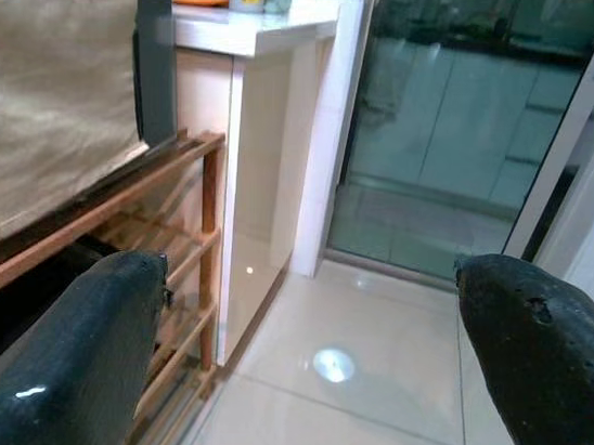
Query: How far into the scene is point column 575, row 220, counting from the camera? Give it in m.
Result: 1.136
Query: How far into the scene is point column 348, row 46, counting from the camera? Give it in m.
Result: 1.077
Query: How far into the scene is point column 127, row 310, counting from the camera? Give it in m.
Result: 0.075
